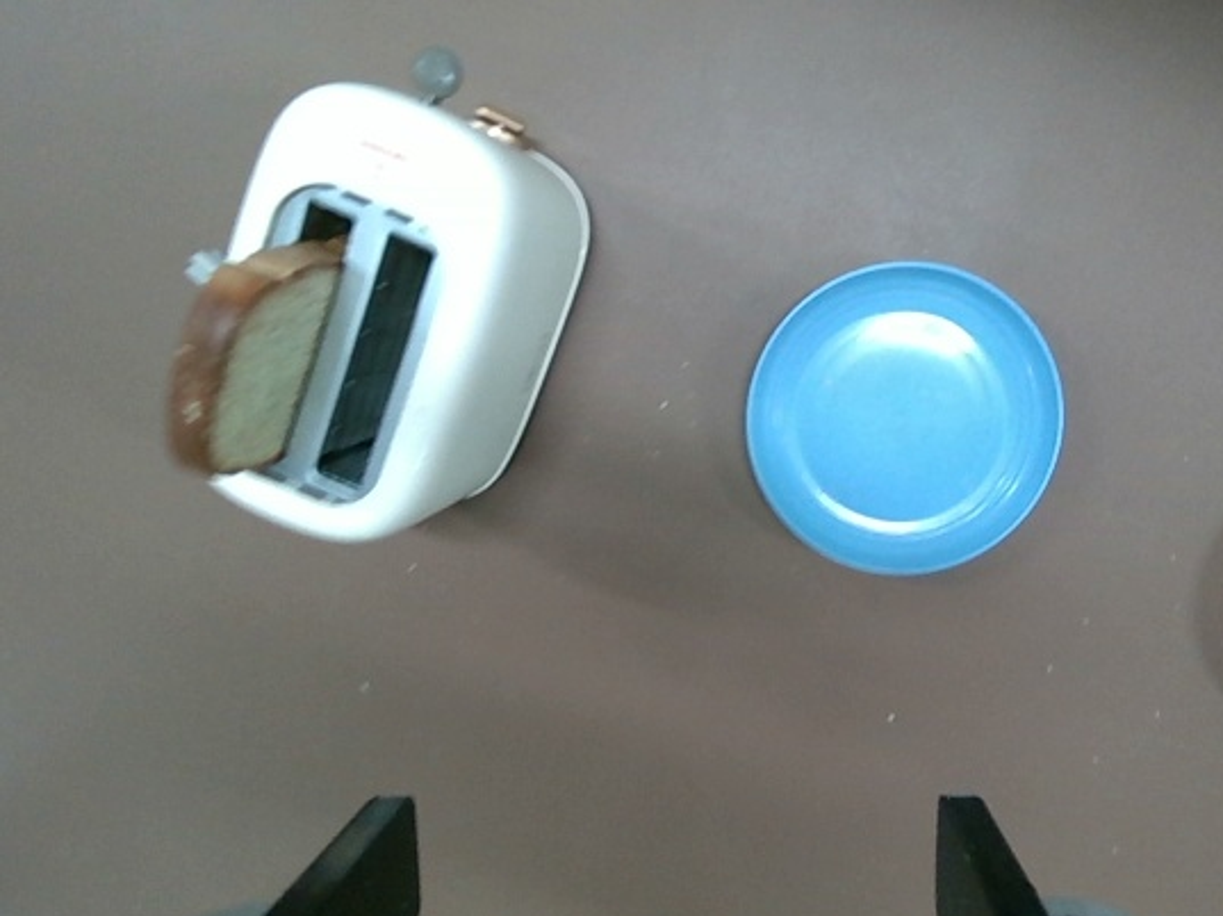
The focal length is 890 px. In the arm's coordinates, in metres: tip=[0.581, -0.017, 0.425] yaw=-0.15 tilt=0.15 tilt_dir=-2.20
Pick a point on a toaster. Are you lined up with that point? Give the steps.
Toaster: at (490, 336)
Where the gripper would land: (765, 433)
Error right in the picture ≈ -0.131 m
Error up in the picture ≈ 0.073 m
Picture right, in the arm's axes = (cos(yaw), sin(yaw)) = (cos(-0.15), sin(-0.15)) = (0.989, -0.149)
Picture up, in the arm's axes = (-sin(yaw), cos(yaw)) = (0.149, 0.989)
Move = error right × picture right + error up × picture up = -0.131 × (0.989, -0.149) + 0.073 × (0.149, 0.989) = (-0.119, 0.092) m
Target = tip + move = (0.581, -0.017) + (-0.119, 0.092) = (0.462, 0.075) m
Distance to move = √((-0.119)² + 0.092²) = 0.150 m
Lined up (within 0.02 m)? 0.150 ≥ 0.02, so no
